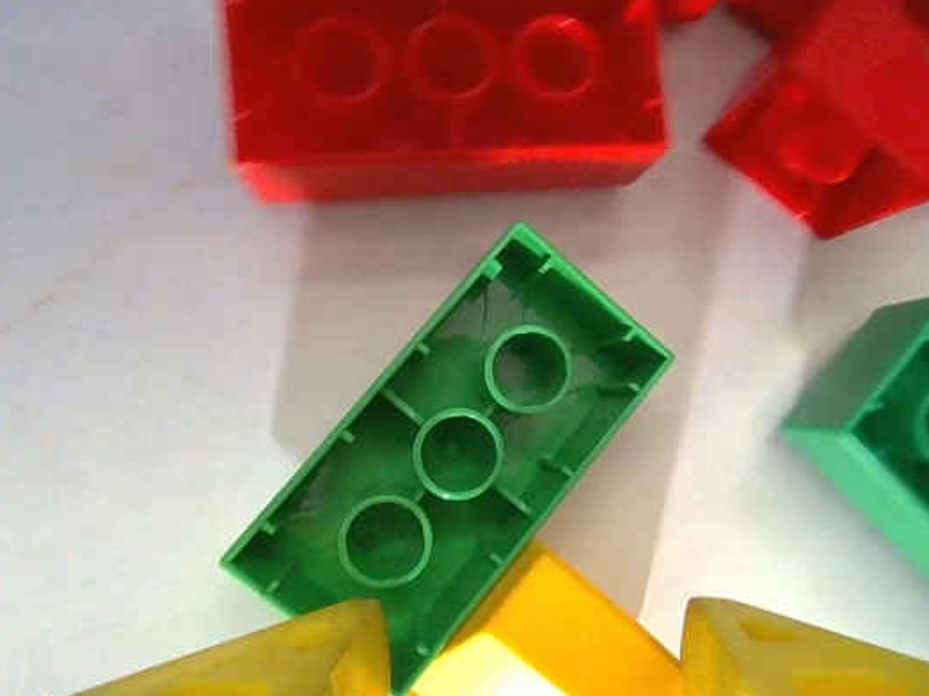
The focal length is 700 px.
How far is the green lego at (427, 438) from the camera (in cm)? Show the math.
Physical size ≈ 3.1 cm
Edges: (369, 391), (537, 527)
Size in pixels = √((537 − 369)² + (527 − 391)²) = 216 px
Depth = focal length × physical size ÷ size in pixels = 700 × 3.1 ÷ 216 = 10.0 cm
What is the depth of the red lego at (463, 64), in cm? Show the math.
Physical size ≈ 6.3 cm
Edges: (230, 77), (657, 55)
Size in pixels = √((657 − 230)² + (77 − 55)²) = 428 px
Depth = focal length × physical size ÷ size in pixels = 700 × 6.3 ÷ 428 = 10.3 cm
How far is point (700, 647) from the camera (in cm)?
8.5
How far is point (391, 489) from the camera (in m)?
0.101
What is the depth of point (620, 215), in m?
0.128
